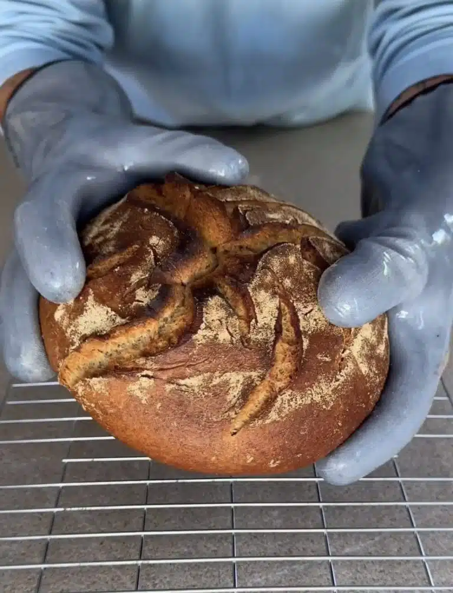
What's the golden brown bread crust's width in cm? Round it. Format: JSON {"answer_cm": 20}
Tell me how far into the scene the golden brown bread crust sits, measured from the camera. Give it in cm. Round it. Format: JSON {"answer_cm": 53}
